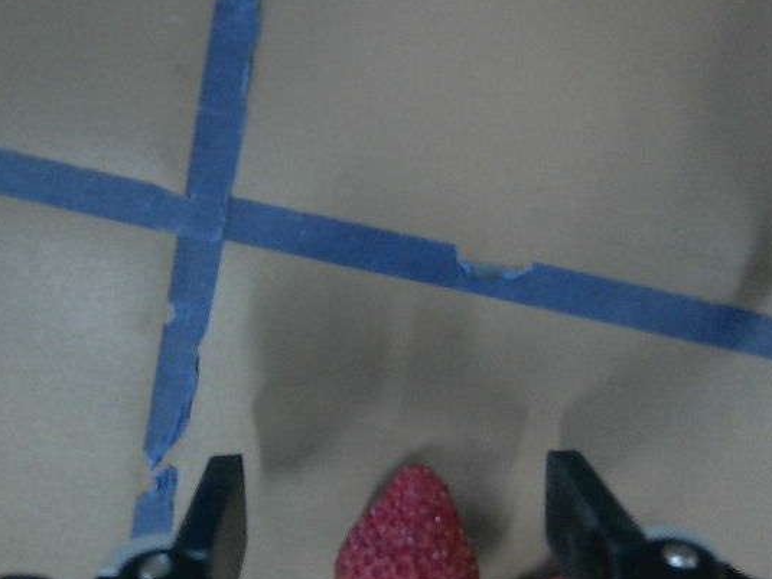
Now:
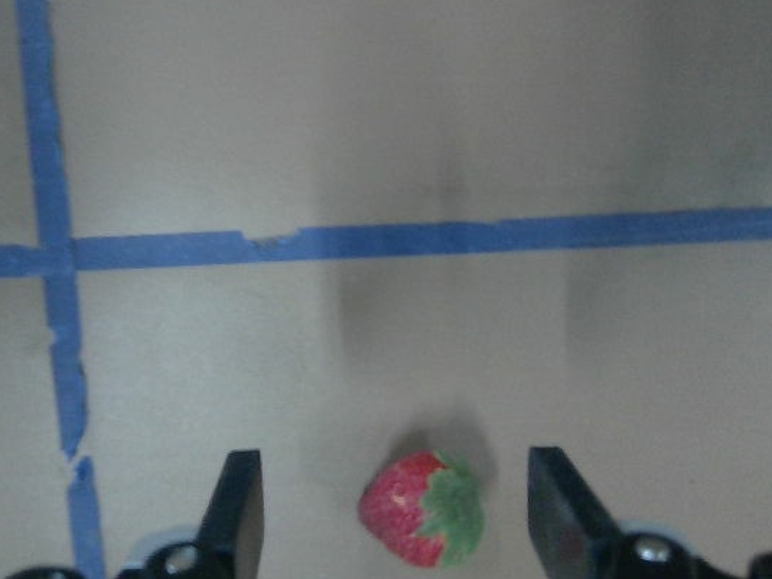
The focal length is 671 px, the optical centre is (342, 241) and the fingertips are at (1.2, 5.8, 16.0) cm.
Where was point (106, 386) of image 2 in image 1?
[221, 392]
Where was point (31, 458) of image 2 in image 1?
[104, 453]
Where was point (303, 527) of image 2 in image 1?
out of view
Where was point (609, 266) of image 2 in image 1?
out of view
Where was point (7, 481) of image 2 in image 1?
[66, 471]
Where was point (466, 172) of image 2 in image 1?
out of view
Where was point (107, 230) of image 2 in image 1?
[280, 198]
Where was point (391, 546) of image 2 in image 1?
out of view
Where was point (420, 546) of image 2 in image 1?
out of view
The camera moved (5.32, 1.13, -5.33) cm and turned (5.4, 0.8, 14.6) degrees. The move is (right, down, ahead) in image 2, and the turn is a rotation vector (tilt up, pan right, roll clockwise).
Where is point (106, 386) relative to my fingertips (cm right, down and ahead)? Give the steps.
Same point in image 1: (221, 392)
Lens distortion: small
Without the rotation = (221, 392) rotated by (-5.4, -0.8, -14.6) degrees = (259, 488)
Disparity in x = 259 − 106 = 153 px
Pixels from centre = 259 − 342 = -83 px
Depth = (focal length × move right − pixels from centre × move ahead) / disparity = (671 × 5.32 − (-83) × (-5.33)) / 153 = (3569.72 − 442.39) / 153 = 3127.33 / 153 = 20.4 cm
Right of the camera = (x − centre x) × depth / focal length = (106 − 342) × 20.4 / 671 = -7.2 cm
Down from the camera = (y − centre y) × depth / focal length = (386 − 241) × 20.4 / 671 = 4.4 cm
From the fingertips = (right, down, depth) − fingertips = (-7.2, 4.4, 20.4) − (1.2, 5.8, 16.0) = (-8.4, -1.4, 4.4) cm
If I closed now, would that point be between the fingertips? no
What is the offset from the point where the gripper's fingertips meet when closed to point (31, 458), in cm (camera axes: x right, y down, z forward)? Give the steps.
Same point in image 1: (104, 453)
Lens distortion: small
Without the rotation = (104, 453) rotated by (-5.4, -0.8, -14.6) degrees = (156, 583)
Disparity in x = 156 − 31 = 125 px
Pixels from centre = 156 − 342 = -186 px
Depth = (focal length × move right − pixels from centre × move ahead) / disparity = (671 × 5.32 − (-186) × (-5.33)) / 125 = (3569.72 − 991.38) / 125 = 2578.34 / 125 = 20.6 cm
Right of the camera = (x − centre x) × depth / focal length = (31 − 342) × 20.6 / 671 = -9.5 cm
Down from the camera = (y − centre y) × depth / focal length = (458 − 241) × 20.6 / 671 = 6.7 cm
From the fingertips = (right, down, depth) − fingertips = (-9.5, 6.7, 20.6) − (1.2, 5.8, 16.0) = (-10.7, 0.9, 4.6) cm
If I closed now, would that point be between the fingertips? no
